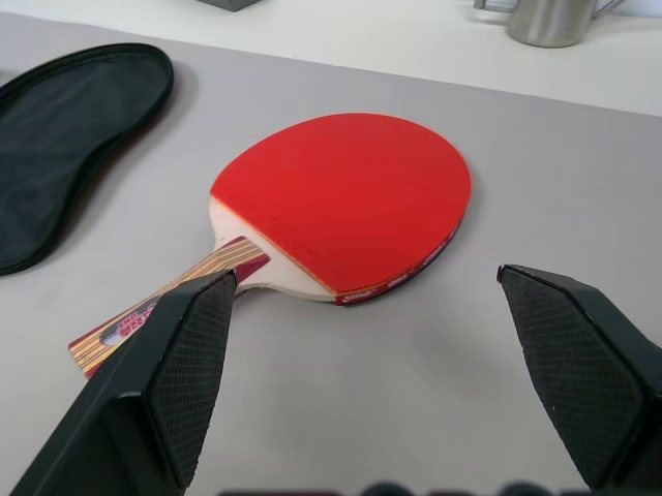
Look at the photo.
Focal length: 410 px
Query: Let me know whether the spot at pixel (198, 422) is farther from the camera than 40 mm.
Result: yes
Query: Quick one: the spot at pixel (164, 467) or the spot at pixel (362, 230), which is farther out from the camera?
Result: the spot at pixel (362, 230)
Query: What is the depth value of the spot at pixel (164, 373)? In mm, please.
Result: approximately 64 mm
